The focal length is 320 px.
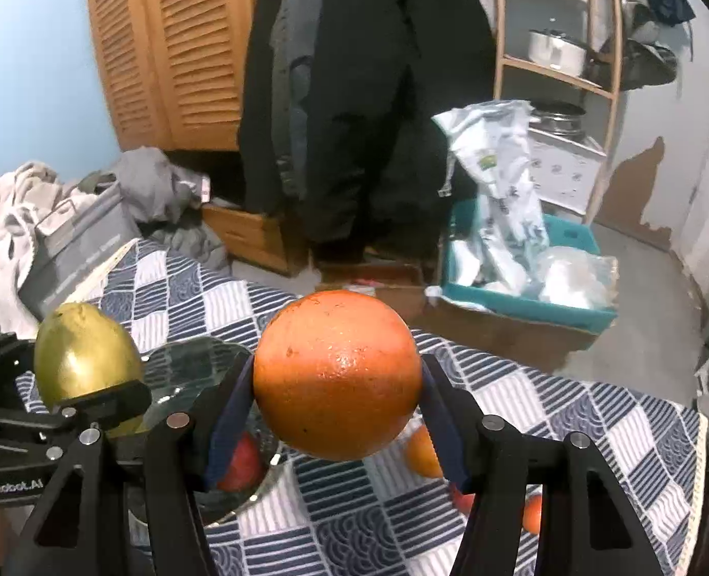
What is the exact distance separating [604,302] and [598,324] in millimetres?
44

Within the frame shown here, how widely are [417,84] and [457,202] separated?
259mm

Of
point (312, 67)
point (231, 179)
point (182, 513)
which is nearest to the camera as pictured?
point (182, 513)

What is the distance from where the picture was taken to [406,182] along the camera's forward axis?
1.982 feet

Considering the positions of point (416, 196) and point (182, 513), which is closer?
point (182, 513)

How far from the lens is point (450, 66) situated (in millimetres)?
449

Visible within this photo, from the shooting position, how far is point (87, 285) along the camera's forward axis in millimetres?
457

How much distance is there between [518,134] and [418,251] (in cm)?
38.3

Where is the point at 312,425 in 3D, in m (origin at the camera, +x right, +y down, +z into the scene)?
(-0.012, 0.041, 0.089)

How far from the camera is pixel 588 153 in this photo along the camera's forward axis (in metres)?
0.507

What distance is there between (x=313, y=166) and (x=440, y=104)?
25.7cm

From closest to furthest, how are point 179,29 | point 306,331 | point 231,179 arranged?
point 306,331, point 179,29, point 231,179

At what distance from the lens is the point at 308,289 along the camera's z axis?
0.975 meters

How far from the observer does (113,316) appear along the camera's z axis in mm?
428

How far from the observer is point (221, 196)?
968 mm

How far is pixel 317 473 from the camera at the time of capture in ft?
0.890

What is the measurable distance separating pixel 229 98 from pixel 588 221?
92.3cm

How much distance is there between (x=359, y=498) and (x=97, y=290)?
56.5 centimetres

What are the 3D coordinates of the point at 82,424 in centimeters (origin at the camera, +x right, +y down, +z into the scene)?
(-11.0, 5.8, 8.4)

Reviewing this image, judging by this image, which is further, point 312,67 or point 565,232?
point 565,232

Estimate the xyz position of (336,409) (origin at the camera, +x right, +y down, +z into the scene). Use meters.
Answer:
(-0.005, 0.035, 0.087)

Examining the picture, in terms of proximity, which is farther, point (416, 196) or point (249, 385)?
point (416, 196)

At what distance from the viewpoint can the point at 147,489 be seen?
0.045 metres
